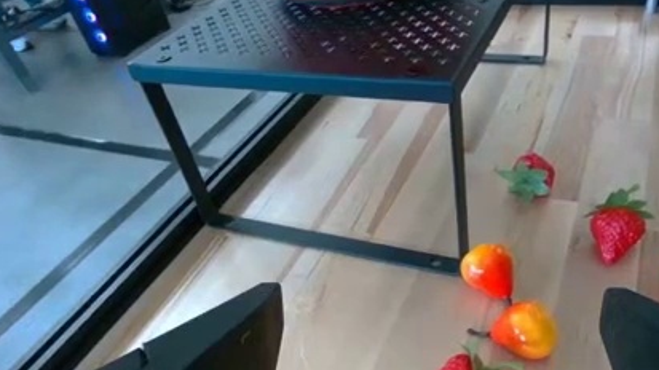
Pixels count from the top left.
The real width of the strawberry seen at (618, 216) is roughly 4 cm.
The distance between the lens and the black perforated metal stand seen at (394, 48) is 29 cm.
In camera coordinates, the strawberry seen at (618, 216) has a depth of 32 cm.
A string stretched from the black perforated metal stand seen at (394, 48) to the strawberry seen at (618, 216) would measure 17 cm.
